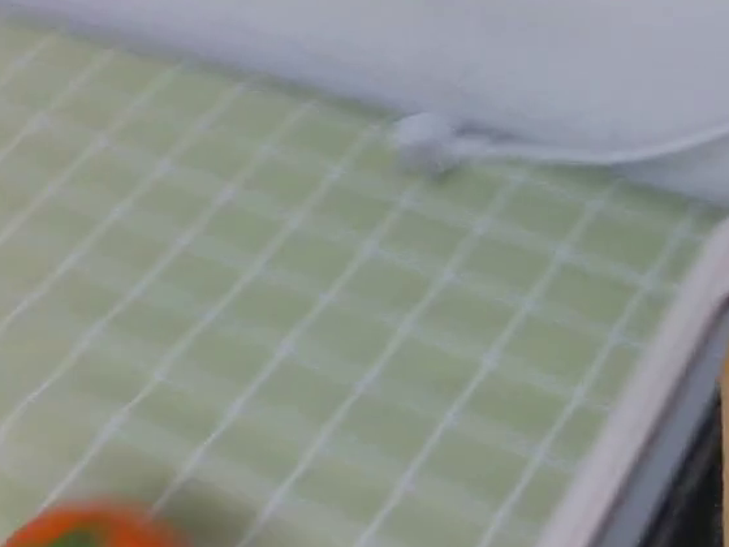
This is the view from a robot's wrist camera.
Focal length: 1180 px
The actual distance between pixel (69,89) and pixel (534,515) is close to 0.44m.
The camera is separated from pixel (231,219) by 0.68m.
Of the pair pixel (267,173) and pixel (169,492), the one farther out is pixel (267,173).
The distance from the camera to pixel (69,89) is 0.79m.
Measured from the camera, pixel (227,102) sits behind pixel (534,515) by 0.24m.
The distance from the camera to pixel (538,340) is 0.57m.
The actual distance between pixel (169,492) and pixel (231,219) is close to 0.18m.
